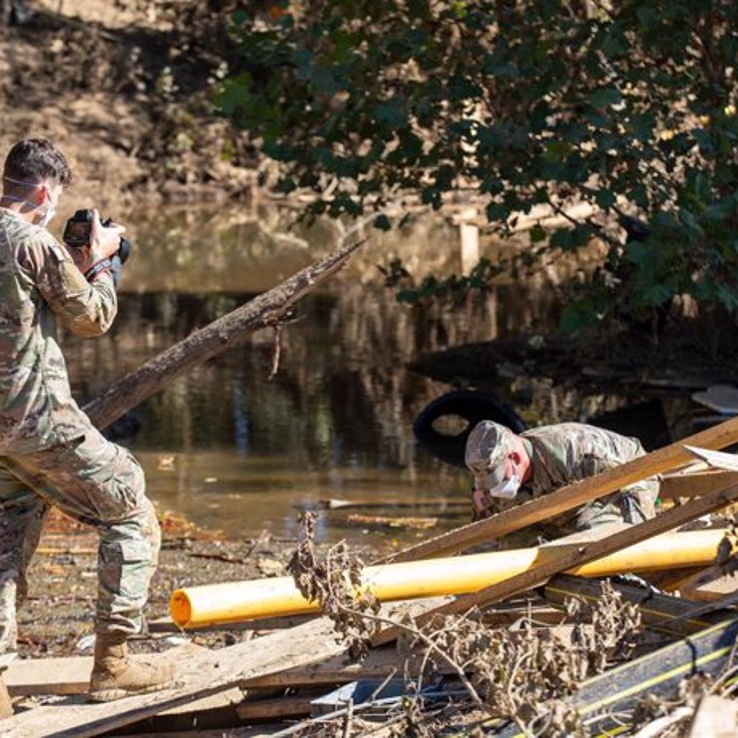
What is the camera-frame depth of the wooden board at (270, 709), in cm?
987.7
